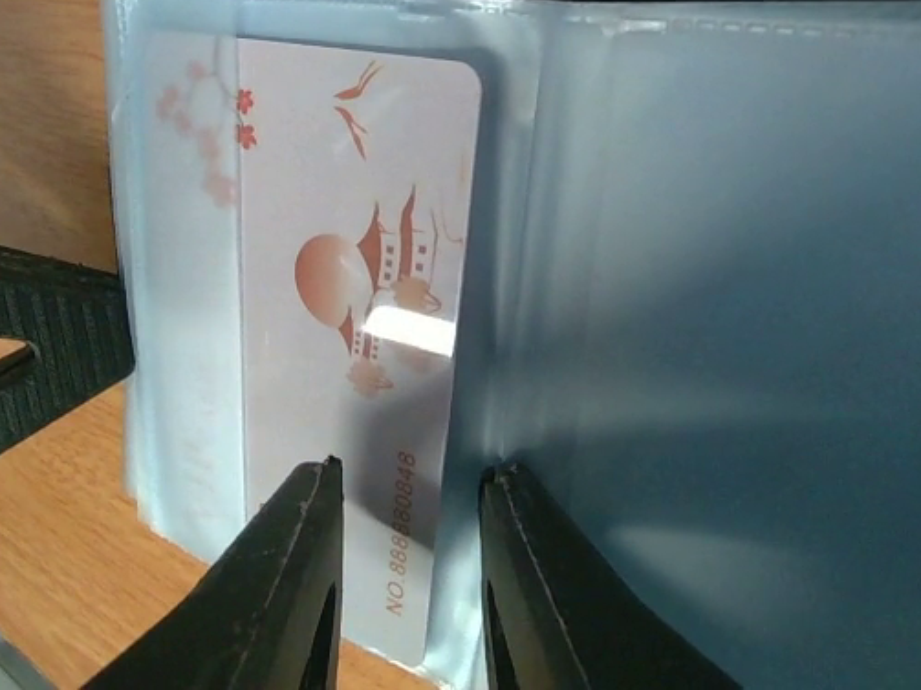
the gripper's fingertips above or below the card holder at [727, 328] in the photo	Below.
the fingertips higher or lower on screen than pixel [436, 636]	Higher.
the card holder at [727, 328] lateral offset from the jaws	3.1 centimetres right.
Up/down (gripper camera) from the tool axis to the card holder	Up.
